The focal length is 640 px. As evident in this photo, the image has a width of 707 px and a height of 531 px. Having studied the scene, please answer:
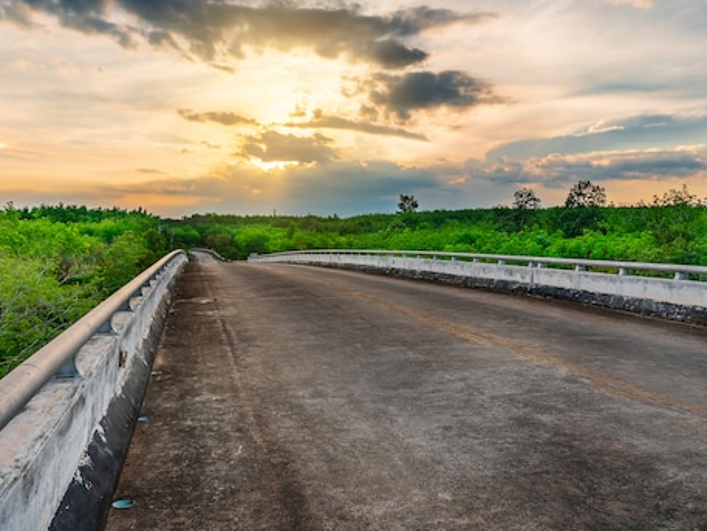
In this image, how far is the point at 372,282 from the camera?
79.6ft

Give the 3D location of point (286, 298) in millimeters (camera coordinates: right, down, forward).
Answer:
(-1827, 895, 17523)

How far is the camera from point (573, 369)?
807 centimetres

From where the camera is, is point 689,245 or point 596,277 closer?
point 596,277

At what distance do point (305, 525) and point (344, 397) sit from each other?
293cm

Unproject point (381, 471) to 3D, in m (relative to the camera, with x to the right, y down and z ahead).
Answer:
(0.20, 1.49, 4.67)

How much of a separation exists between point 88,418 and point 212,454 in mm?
1025

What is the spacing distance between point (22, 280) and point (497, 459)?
38.8 metres

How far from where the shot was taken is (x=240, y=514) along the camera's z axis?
4.00 metres

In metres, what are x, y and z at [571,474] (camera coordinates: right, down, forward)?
(1.54, 1.48, 4.61)

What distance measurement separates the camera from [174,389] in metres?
7.24

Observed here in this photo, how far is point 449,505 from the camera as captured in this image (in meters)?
4.09

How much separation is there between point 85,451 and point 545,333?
8.43m

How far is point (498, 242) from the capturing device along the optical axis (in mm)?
52027

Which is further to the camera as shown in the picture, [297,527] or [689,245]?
[689,245]

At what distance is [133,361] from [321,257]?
44.3 meters

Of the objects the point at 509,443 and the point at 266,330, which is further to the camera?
the point at 266,330

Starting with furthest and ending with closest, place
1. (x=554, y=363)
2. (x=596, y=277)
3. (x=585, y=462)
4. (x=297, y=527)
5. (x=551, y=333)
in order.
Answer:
(x=596, y=277)
(x=551, y=333)
(x=554, y=363)
(x=585, y=462)
(x=297, y=527)

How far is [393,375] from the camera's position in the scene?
7.76m

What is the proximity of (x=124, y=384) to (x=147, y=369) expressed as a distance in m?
1.77

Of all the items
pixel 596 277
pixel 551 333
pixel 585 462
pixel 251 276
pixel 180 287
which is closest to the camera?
pixel 585 462

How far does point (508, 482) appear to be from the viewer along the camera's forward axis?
176 inches

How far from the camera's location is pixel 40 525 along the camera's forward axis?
3.15m
